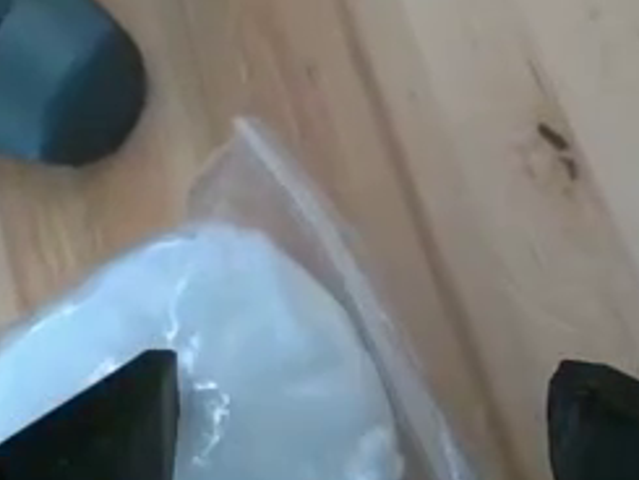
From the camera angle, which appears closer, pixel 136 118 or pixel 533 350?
pixel 533 350

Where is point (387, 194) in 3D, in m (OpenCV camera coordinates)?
(0.011, -0.008, 0.143)

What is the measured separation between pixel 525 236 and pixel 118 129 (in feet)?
0.246

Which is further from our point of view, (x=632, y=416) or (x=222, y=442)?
(x=222, y=442)

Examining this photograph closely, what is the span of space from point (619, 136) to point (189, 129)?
74mm

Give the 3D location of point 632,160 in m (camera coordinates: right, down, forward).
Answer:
(0.048, -0.012, 0.133)

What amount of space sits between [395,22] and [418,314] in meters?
0.051

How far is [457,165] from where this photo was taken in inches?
5.54

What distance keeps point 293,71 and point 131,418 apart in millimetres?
85

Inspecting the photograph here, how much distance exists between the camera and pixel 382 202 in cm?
14.3

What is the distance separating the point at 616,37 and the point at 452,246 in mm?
42

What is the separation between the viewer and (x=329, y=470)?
0.427ft

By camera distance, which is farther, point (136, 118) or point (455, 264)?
point (136, 118)

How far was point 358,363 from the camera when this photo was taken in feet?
0.444

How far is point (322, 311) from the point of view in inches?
5.42

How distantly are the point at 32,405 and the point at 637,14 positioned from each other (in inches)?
4.62

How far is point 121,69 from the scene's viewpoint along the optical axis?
151mm

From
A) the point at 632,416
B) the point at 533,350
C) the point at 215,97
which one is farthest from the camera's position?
the point at 215,97

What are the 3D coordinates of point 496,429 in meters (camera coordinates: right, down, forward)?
(0.027, 0.029, 0.131)

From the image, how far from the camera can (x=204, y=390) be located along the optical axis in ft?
0.444

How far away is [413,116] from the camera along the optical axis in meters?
0.145

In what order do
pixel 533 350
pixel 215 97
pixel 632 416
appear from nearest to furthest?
pixel 632 416 < pixel 533 350 < pixel 215 97

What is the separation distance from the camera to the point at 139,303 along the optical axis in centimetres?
14.1
